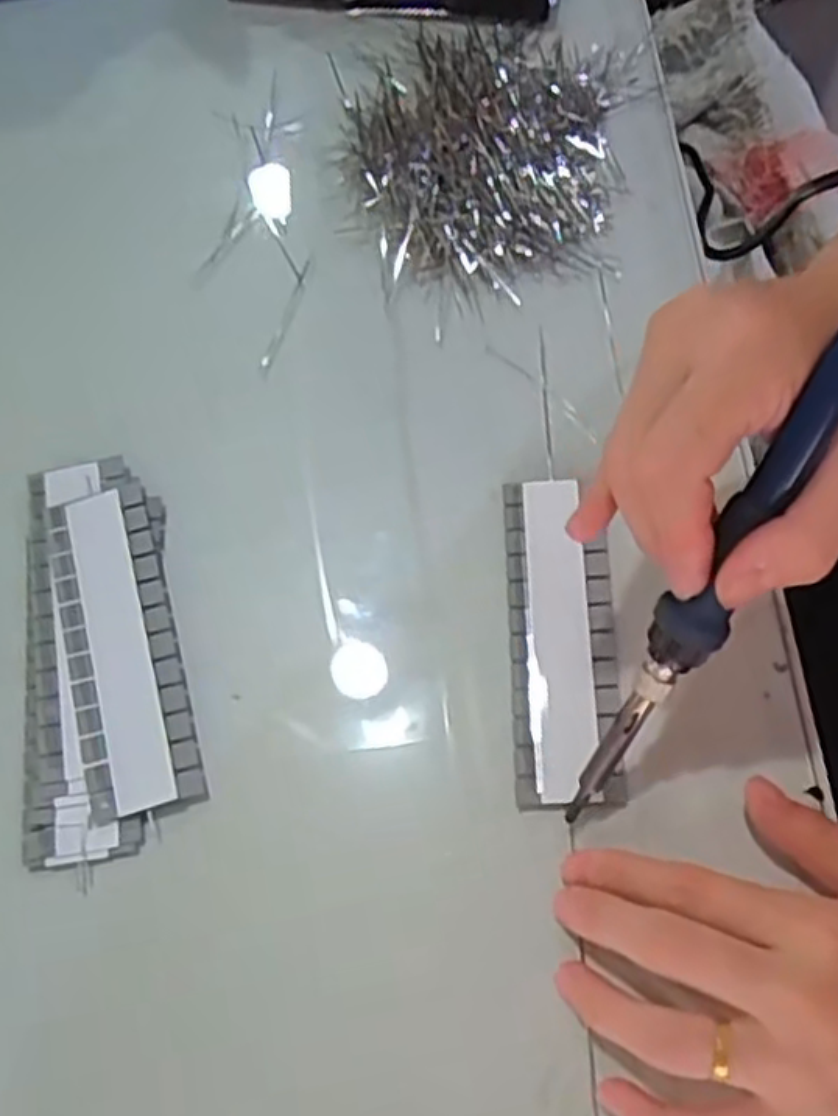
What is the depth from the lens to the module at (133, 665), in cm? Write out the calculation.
Edges: (89, 465), (148, 817)
True span parallel to the image plane ≈ 13.3 cm
Span in the image = sqrt((148 - 89)^2 + (817 - 465)^2) = 357 px
Focal length ≈ 980 px
Distance from the camera = focal length * true span / span in the image = 980 * 13.3 / 357 = 36.5 cm
